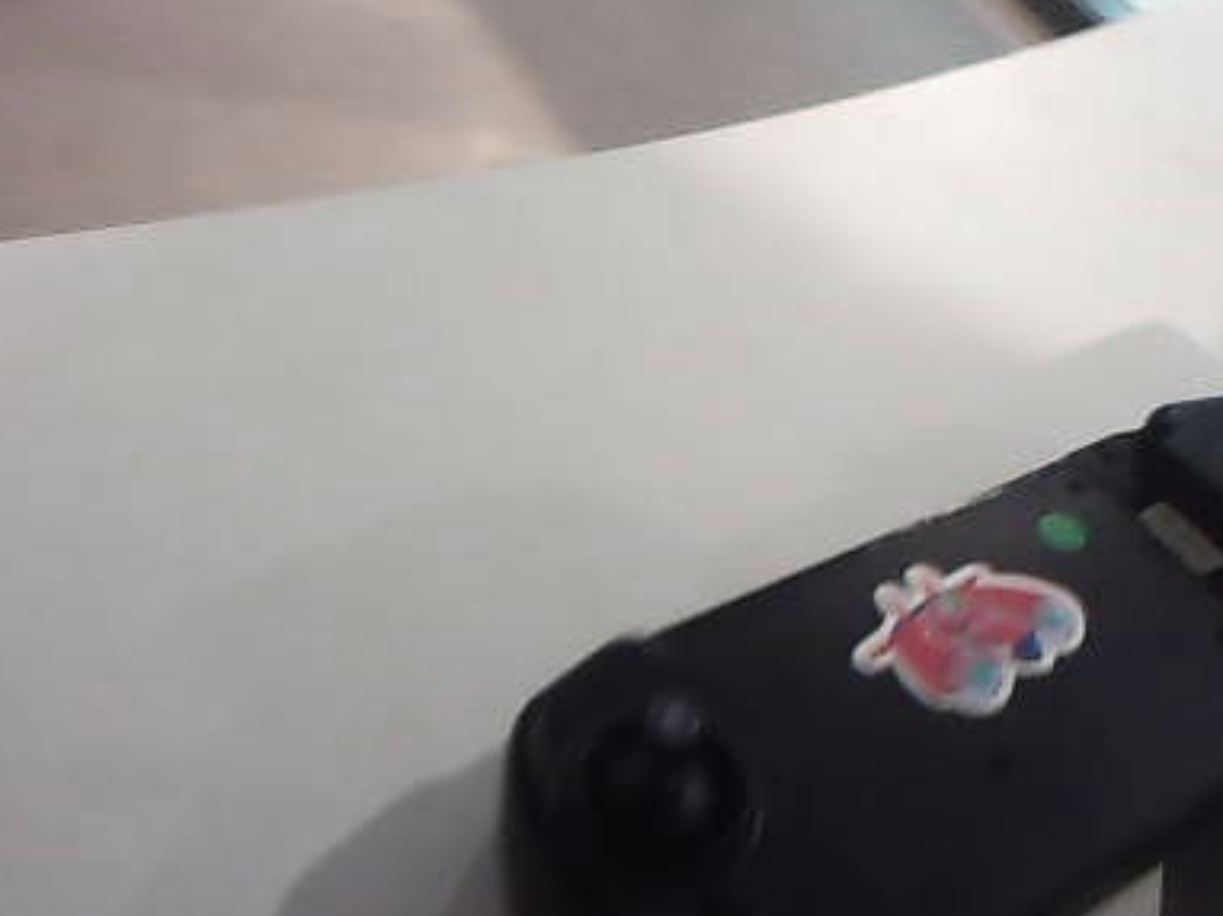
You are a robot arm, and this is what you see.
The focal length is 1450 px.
1. What's the camera depth reading for the cartoon sticker? Reply in plain English.
From where the picture was taken, the cartoon sticker is about 11.4 inches away.
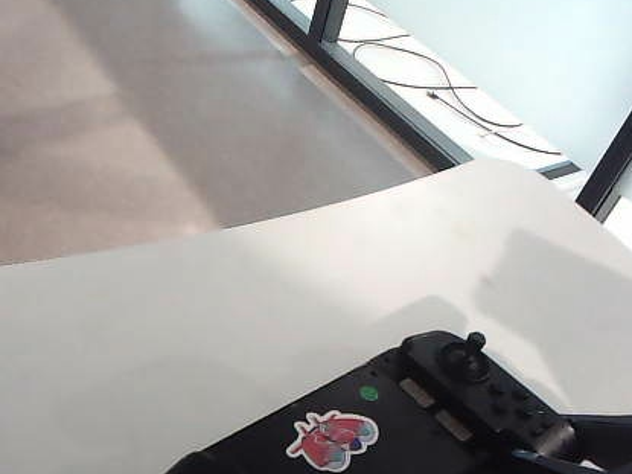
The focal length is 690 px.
2. What's the camera depth reading for the cartoon sticker? Reply in plain English.
From where the picture was taken, the cartoon sticker is about 13.6 inches away.
